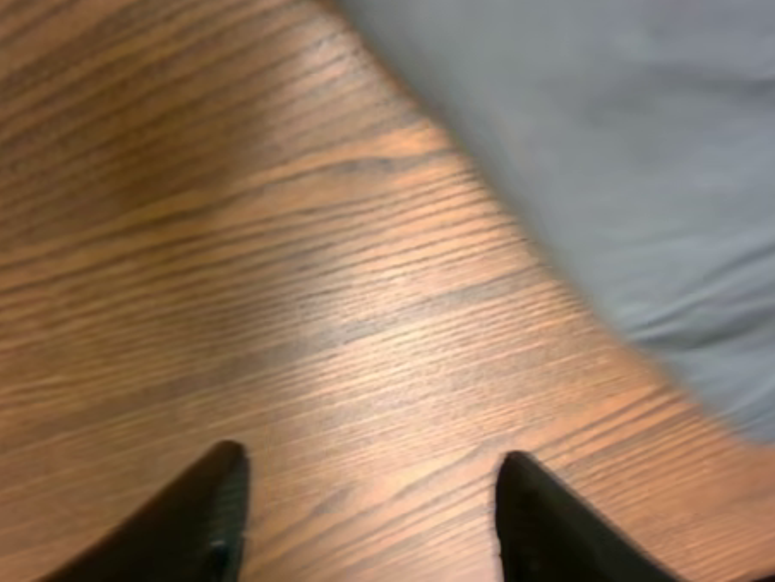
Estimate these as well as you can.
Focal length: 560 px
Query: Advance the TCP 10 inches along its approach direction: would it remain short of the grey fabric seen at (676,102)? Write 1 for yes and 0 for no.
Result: 0
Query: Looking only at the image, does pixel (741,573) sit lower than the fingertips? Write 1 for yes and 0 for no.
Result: 1.
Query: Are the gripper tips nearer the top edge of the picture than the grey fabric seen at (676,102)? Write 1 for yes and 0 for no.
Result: 0.
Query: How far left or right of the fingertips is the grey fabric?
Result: The lateral shift required before the jaws line up with the grey fabric is 4.6 inches right.
